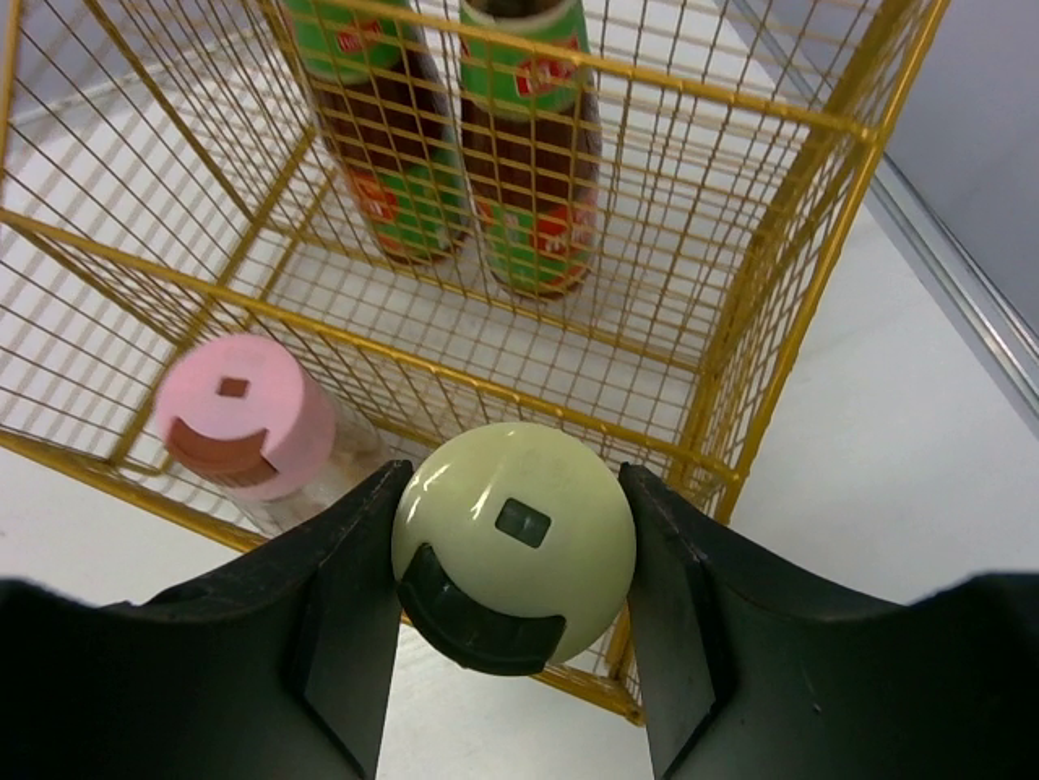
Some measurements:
the pink-lidded shaker at column 245, row 426–the green-lidded shaker at column 517, row 545 distance	10.7 centimeters
the green-lidded shaker at column 517, row 545 width across	4.6 centimeters
more distant of the pink-lidded shaker at column 245, row 426 / the green-lidded shaker at column 517, row 545	the pink-lidded shaker
